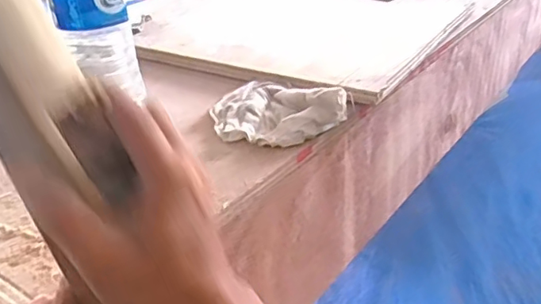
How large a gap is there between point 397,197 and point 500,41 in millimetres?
453

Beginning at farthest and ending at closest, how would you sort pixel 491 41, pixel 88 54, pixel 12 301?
pixel 491 41 > pixel 88 54 > pixel 12 301

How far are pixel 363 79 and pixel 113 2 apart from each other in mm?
285

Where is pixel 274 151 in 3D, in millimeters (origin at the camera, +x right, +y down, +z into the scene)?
(5, -1, 557)

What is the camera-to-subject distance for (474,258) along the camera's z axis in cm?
137.5

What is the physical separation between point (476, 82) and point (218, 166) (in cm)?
63.1

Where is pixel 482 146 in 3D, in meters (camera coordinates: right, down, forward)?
(0.711, -0.017, 1.763)

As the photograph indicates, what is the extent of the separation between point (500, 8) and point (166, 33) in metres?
0.609

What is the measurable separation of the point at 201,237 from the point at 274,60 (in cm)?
44.2

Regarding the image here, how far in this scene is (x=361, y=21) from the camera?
831mm

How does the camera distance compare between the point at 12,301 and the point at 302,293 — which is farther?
the point at 302,293

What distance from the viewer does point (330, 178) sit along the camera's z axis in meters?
0.626

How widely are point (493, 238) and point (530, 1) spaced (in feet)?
2.120

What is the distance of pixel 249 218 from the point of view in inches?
20.31

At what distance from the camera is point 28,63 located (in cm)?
30.0

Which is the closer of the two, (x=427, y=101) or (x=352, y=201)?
(x=352, y=201)

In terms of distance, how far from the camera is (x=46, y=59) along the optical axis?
0.308m

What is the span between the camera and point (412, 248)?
4.716ft

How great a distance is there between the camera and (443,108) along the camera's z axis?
34.10 inches

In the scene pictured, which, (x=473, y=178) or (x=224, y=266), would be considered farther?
(x=473, y=178)

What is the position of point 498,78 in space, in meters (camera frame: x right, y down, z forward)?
(0.483, -0.153, 1.100)

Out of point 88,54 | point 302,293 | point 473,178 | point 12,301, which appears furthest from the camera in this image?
point 473,178

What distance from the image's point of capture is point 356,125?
635 mm
